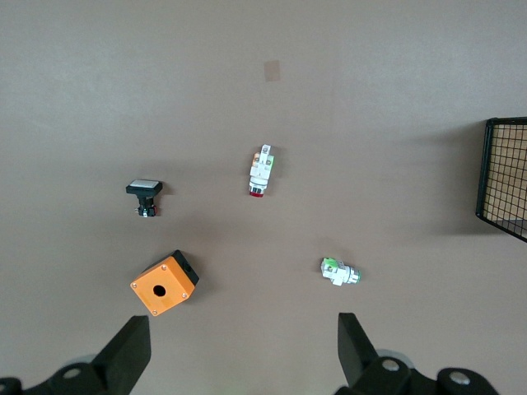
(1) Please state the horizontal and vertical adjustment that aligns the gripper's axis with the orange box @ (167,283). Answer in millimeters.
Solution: Left by 153 millimetres, down by 105 millimetres.
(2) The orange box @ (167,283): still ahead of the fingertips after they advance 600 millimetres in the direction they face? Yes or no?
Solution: No.
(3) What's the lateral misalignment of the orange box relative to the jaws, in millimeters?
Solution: Left by 153 millimetres.
